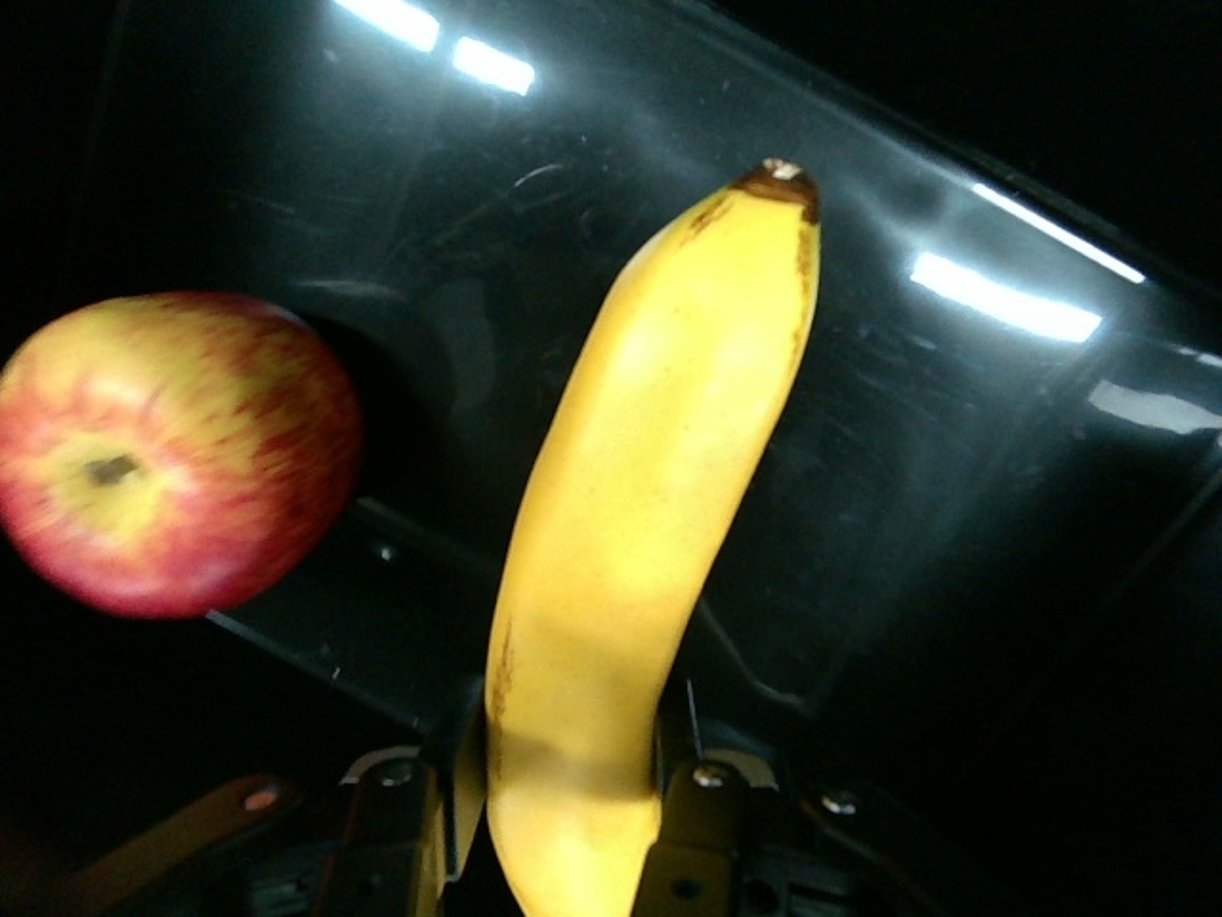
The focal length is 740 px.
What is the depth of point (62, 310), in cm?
21.1
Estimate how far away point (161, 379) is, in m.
0.146
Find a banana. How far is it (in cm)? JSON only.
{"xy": [652, 516], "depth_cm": 12.0}
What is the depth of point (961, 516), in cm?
19.2
